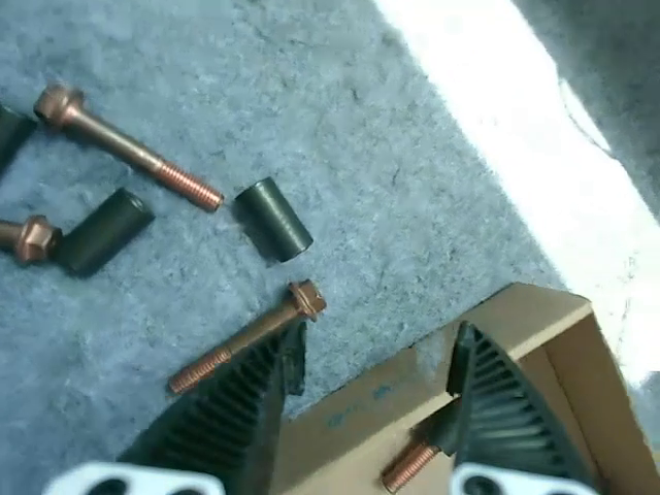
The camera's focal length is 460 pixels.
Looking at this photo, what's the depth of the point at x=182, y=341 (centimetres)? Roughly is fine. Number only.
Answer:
20
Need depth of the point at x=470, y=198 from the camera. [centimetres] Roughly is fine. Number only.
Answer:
23
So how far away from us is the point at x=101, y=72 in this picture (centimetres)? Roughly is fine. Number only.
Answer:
19
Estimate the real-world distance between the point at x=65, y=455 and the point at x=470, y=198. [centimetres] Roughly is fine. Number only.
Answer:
21
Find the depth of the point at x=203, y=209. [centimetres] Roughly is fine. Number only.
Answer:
20
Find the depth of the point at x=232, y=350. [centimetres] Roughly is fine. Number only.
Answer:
20
